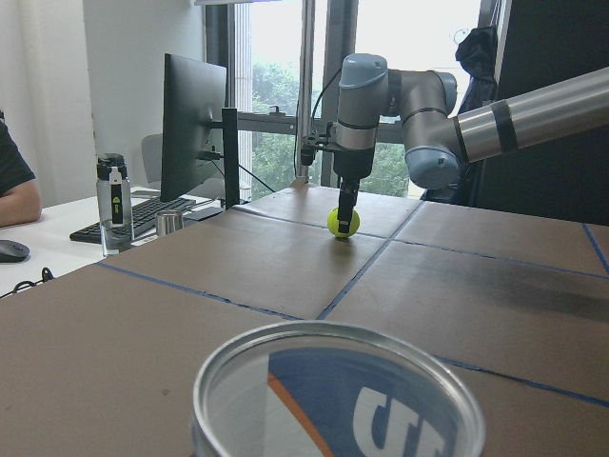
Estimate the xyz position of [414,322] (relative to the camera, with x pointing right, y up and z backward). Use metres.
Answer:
(0.147, -0.122, -0.593)

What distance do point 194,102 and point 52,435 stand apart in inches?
33.35

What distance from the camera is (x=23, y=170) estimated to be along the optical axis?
48.48 inches

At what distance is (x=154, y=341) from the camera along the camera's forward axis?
0.52 metres

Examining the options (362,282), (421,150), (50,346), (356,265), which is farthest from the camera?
(356,265)

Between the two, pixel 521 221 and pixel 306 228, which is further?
pixel 521 221

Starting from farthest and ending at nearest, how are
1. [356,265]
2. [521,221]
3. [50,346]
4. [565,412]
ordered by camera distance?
[521,221] > [356,265] > [50,346] > [565,412]

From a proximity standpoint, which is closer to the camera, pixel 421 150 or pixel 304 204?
pixel 421 150

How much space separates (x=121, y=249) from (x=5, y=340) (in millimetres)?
481

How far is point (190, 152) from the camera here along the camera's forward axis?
1.09 meters

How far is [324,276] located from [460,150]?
285 millimetres

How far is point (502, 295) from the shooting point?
0.69 meters

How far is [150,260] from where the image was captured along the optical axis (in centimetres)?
76.0

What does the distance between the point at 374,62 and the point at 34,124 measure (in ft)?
7.15

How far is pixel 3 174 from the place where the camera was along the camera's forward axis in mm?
1182

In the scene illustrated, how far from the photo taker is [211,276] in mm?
706

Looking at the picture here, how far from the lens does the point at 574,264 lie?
83.3 centimetres

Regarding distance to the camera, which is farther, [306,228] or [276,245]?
[306,228]

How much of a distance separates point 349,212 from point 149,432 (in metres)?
0.56

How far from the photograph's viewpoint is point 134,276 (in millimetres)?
693

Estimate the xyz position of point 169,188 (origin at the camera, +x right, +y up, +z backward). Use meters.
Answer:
(-0.301, 0.094, -0.986)

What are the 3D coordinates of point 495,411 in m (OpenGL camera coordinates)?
(0.185, -0.176, -0.430)

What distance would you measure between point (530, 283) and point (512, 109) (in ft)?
0.97
